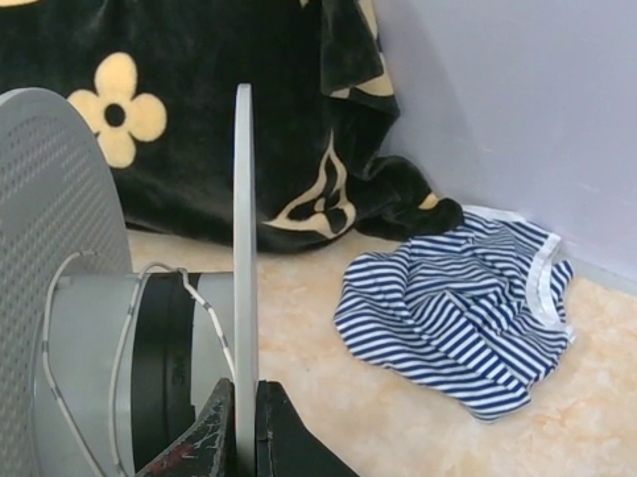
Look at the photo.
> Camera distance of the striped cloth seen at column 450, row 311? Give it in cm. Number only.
57.4
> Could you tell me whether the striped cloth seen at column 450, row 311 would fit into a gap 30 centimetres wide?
yes
